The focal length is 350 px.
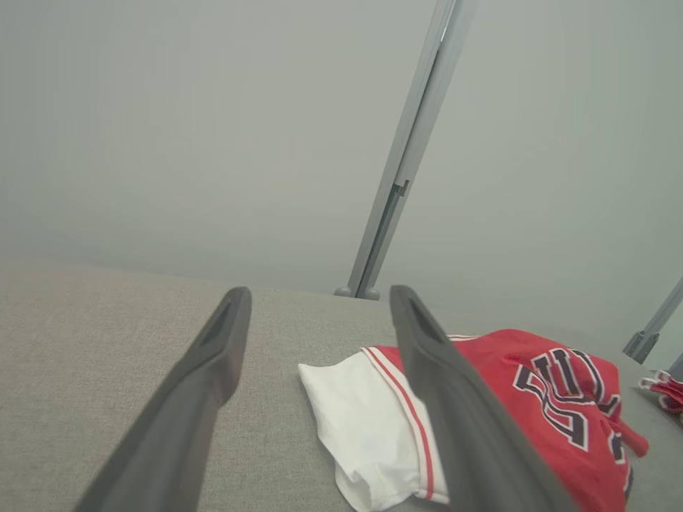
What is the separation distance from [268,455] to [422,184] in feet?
2.043

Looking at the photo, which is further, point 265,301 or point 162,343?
point 265,301

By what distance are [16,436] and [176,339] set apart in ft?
0.411

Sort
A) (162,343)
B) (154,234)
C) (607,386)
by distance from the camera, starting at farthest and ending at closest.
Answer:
1. (154,234)
2. (162,343)
3. (607,386)

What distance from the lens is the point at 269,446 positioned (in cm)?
23.7

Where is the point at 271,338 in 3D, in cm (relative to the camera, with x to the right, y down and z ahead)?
(-6.8, 8.0, 34.4)

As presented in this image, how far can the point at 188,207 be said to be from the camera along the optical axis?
628 millimetres

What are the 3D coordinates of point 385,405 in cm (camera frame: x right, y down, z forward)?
(3.5, 11.9, 28.4)

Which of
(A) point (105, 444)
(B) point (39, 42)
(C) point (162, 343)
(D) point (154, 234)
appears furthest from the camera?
(D) point (154, 234)

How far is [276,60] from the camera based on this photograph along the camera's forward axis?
0.564 meters

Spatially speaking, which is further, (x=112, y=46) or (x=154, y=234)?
(x=154, y=234)

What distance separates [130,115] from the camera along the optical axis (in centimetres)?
54.0

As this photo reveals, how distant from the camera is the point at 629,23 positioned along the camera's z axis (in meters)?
0.689

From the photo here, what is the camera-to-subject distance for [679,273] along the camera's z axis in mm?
1038

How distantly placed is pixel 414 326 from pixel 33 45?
26.55 inches

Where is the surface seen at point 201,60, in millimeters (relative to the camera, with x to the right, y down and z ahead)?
(-219, -307, 533)

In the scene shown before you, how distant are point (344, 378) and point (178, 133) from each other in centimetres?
49.2

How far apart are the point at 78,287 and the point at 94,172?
0.313m

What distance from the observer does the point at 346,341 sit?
0.373 m

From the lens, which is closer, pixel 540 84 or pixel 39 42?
pixel 39 42

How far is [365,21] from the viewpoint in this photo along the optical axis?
574 millimetres

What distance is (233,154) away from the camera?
2.000 ft

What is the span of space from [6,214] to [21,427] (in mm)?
540
